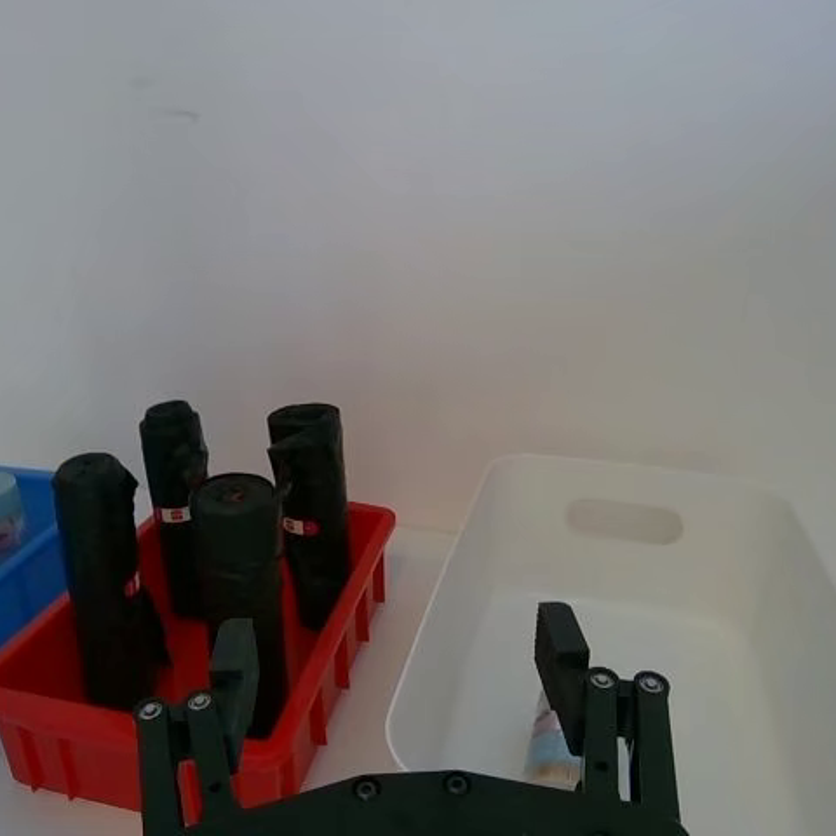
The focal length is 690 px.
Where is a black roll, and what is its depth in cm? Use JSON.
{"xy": [122, 643], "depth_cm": 39.8}
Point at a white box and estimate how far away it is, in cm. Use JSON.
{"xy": [690, 575], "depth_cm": 48.3}
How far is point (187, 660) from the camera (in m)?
0.467
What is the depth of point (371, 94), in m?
0.502
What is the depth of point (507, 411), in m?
0.566
